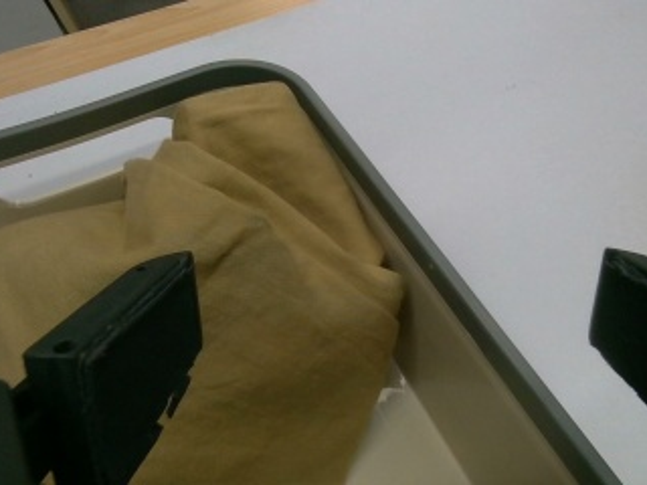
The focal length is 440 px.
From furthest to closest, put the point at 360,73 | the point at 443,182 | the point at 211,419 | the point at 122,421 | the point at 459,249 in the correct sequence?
the point at 360,73, the point at 443,182, the point at 459,249, the point at 211,419, the point at 122,421

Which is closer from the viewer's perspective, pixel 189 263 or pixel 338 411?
pixel 189 263

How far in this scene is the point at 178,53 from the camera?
0.352m

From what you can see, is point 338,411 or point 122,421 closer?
point 122,421

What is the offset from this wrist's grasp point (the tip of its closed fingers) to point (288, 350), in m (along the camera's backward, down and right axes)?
(-0.030, 0.027, -0.028)

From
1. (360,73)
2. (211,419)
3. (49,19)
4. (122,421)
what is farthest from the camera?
(49,19)

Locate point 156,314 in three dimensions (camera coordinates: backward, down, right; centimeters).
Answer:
(-7.6, 1.2, -2.8)

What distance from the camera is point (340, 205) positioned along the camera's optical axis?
163 mm

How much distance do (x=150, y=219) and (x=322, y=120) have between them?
0.080 m

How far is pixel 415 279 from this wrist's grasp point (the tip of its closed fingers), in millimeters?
47

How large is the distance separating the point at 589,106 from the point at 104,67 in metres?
0.364

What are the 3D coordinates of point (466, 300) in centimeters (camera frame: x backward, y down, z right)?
(-13.3, 1.8, 4.4)

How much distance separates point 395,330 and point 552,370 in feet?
0.333

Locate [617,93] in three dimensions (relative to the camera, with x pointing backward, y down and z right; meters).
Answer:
(-0.311, -0.111, 0.219)

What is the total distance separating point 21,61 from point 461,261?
395mm

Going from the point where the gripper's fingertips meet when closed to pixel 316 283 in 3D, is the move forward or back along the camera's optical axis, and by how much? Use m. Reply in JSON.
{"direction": "forward", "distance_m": 0.032}

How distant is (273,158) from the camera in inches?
6.41

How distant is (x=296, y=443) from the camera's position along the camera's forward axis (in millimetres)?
158

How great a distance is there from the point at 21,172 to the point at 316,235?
0.770 ft

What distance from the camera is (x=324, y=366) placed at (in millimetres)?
149

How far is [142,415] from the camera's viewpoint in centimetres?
7.1

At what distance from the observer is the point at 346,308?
147 mm

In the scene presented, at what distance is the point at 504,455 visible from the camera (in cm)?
14.7

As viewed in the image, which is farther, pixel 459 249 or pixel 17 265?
pixel 459 249

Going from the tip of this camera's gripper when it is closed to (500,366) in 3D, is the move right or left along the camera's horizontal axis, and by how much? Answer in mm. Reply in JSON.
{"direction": "right", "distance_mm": 36}

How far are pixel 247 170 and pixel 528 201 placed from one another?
0.603 ft

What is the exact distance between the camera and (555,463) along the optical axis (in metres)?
0.119
